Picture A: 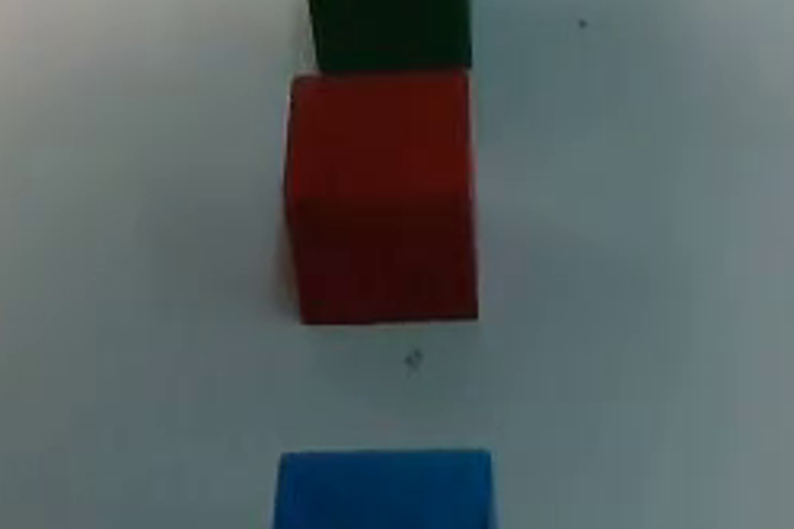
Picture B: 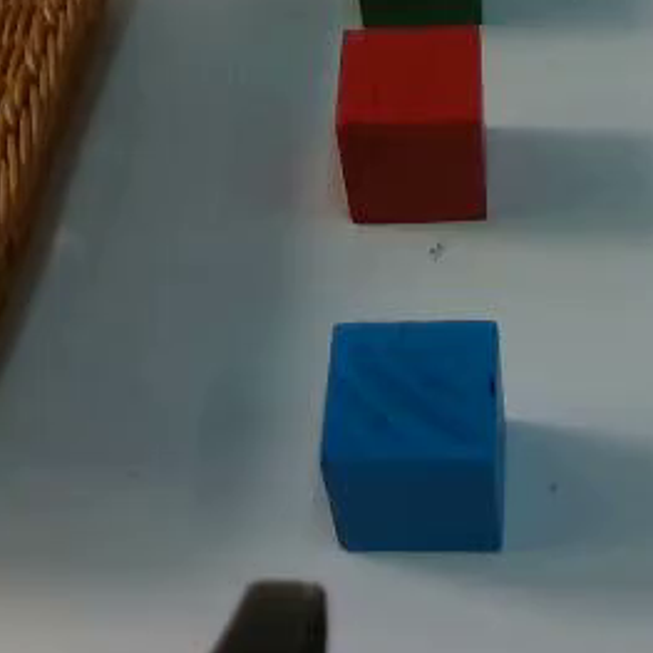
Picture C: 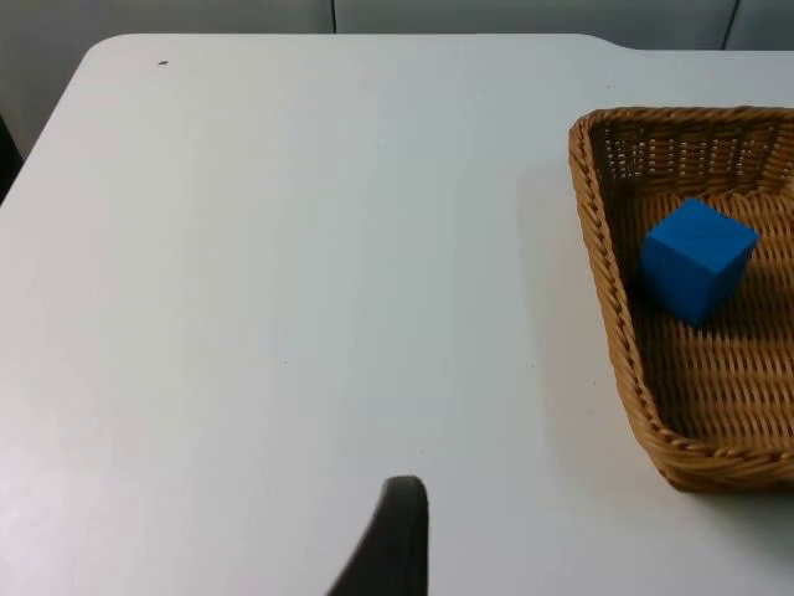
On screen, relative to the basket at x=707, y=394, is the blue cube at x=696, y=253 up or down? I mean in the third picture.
up
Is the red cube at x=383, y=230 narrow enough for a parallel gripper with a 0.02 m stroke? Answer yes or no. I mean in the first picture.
no
